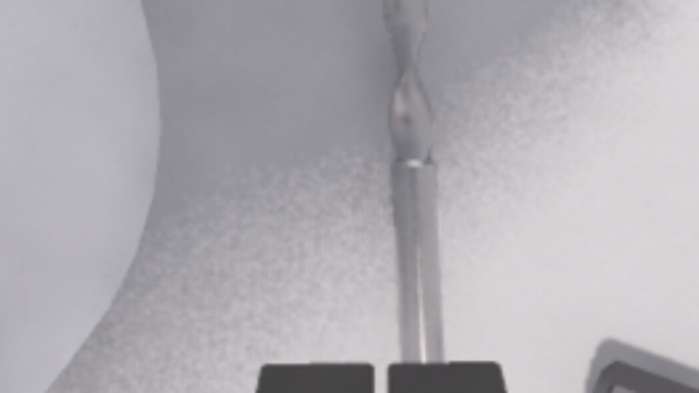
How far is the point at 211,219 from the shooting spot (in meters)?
0.17

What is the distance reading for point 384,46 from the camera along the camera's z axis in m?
0.16

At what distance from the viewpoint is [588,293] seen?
0.543 ft

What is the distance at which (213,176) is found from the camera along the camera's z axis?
0.16 meters

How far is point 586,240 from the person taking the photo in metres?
0.17

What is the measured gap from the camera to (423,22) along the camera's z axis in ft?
0.52

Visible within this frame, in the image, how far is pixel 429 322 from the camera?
0.16 m
